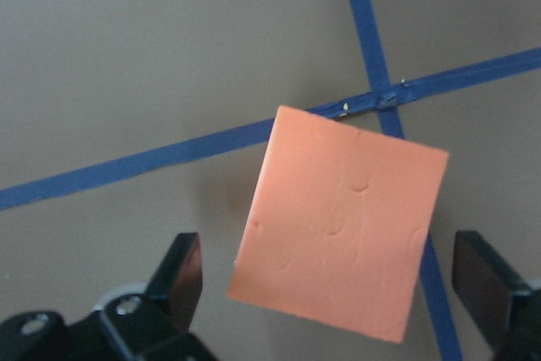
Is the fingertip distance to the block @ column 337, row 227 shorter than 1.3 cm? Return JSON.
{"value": false}
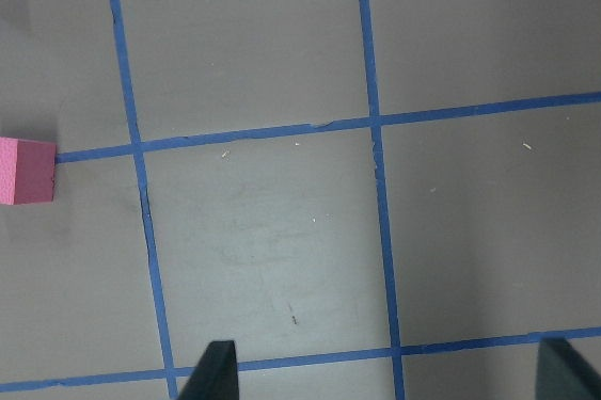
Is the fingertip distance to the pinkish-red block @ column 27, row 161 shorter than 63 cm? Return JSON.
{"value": true}
